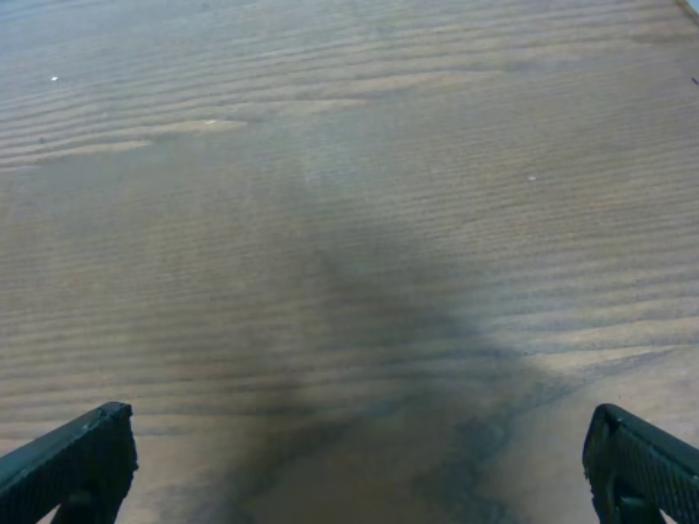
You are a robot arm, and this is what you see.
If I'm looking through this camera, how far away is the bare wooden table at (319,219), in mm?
The z-distance from the camera to the bare wooden table at (319,219) is 244 millimetres.
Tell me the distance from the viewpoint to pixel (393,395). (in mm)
The distance from the camera to pixel (393,395) is 191 millimetres.
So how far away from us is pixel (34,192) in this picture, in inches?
Relative to the camera, pixel (34,192) sits at a depth of 11.2 inches.
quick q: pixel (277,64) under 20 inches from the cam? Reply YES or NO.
YES
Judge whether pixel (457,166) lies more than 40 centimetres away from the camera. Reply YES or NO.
NO
